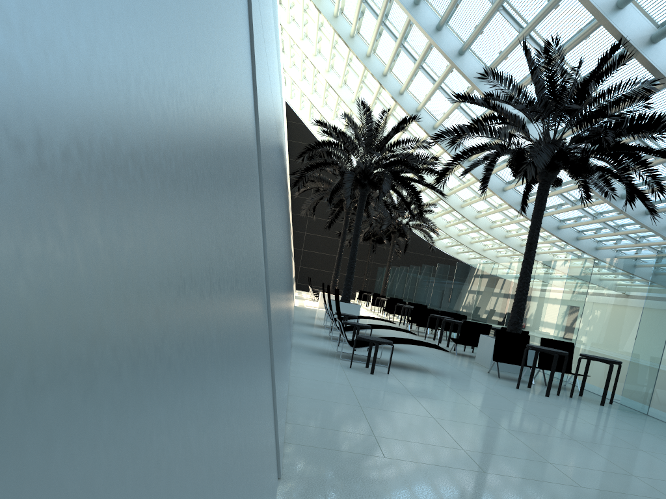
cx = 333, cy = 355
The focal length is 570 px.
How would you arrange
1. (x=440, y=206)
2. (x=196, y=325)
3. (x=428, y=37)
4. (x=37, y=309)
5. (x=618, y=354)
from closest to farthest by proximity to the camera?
(x=37, y=309) < (x=196, y=325) < (x=618, y=354) < (x=428, y=37) < (x=440, y=206)

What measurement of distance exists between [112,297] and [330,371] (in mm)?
7557

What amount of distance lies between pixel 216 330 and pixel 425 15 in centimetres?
1846

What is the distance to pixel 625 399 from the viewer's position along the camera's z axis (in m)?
9.28

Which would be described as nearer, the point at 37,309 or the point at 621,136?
the point at 37,309

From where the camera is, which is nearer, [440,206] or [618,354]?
[618,354]

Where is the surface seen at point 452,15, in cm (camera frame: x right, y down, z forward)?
(343, -976, 1627)

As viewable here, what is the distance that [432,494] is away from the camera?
12.5ft

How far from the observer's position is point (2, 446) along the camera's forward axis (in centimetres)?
36

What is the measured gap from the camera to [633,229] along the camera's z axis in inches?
788

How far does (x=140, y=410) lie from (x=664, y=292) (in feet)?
33.1

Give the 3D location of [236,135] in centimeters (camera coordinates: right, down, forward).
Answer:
(-35, -80, 206)

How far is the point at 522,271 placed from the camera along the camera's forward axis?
12.3 metres

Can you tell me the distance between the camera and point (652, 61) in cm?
1129

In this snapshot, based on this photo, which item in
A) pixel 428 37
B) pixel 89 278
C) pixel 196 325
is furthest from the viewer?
pixel 428 37

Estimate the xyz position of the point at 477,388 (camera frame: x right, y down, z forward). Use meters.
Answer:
(2.29, 0.53, 9.00)

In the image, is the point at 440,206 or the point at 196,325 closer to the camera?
the point at 196,325

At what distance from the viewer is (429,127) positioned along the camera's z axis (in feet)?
75.3

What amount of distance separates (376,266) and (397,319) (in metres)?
17.9

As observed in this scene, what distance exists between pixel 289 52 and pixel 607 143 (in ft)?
80.4

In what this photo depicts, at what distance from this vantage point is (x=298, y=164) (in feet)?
134

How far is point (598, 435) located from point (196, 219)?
688 centimetres

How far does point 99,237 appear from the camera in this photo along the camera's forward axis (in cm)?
56
